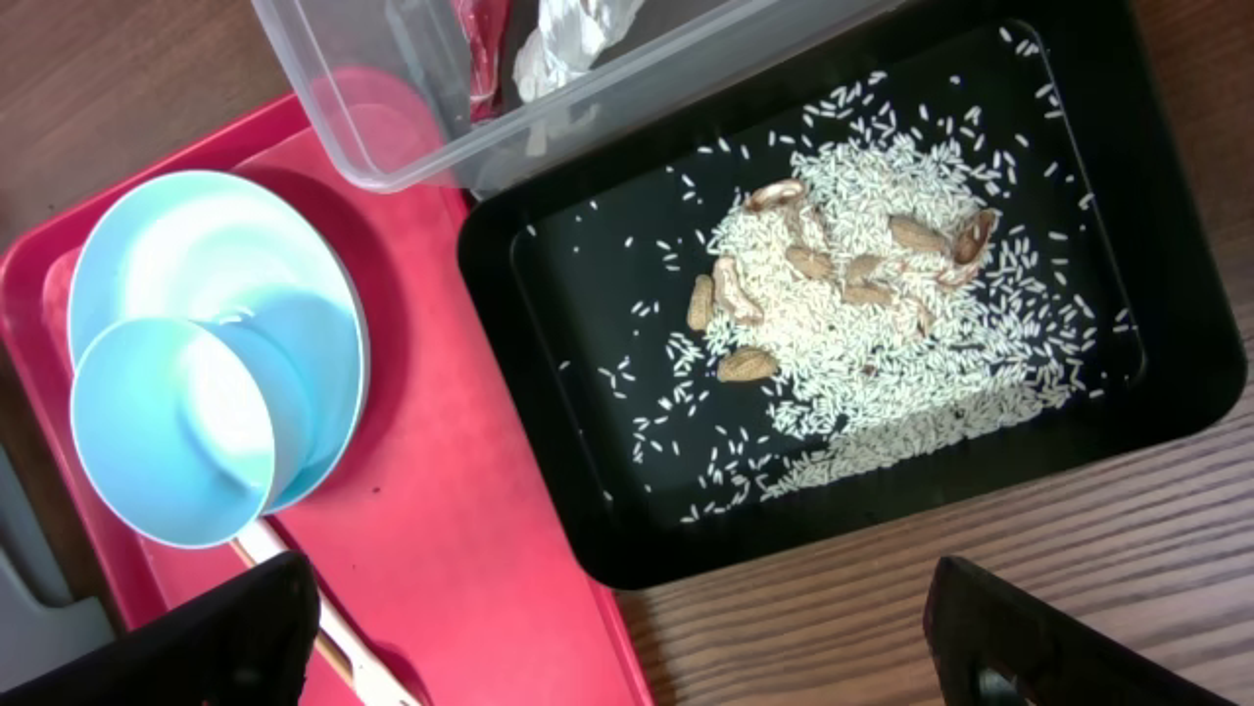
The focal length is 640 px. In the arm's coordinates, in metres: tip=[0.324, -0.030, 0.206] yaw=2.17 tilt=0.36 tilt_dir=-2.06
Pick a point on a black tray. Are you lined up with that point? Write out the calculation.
Black tray: at (555, 295)
Going straight down, the gripper lands at: (700, 375)
Error right in the picture: about -0.072 m
Error up in the picture: about 0.037 m
Picture right, in the arm's axes = (cos(yaw), sin(yaw)) = (cos(2.17), sin(2.17)) = (-0.564, 0.826)
Picture up, in the arm's axes = (-sin(yaw), cos(yaw)) = (-0.826, -0.564)
Move = error right * picture right + error up * picture up = -0.072 * (-0.564, 0.826) + 0.037 * (-0.826, -0.564) = (0.010, -0.080) m
New position = tip + move = (0.324, -0.030) + (0.010, -0.080) = (0.334, -0.110) m
Length of the move = sqrt(0.010^2 + (-0.080)^2) = 0.081 m
Lined up (within 0.02 m)? 0.081 >= 0.02, so no
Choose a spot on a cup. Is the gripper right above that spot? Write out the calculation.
Cup: at (189, 401)
Going straight down, the gripper lands at: (700, 375)
Error right in the picture: about -0.289 m
Error up in the picture: about -0.024 m
Picture right, in the arm's axes = (cos(yaw), sin(yaw)) = (cos(2.17), sin(2.17)) = (-0.564, 0.826)
Picture up, in the arm's axes = (-sin(yaw), cos(yaw)) = (-0.826, -0.564)
Move = error right * picture right + error up * picture up = -0.289 * (-0.564, 0.826) + (-0.024) * (-0.826, -0.564) = (0.183, -0.225) m
New position = tip + move = (0.324, -0.030) + (0.183, -0.225) = (0.507, -0.255) m
Length of the move = sqrt(0.183^2 + (-0.225)^2) = 0.290 m
Lined up (within 0.02 m)? 0.290 >= 0.02, so no
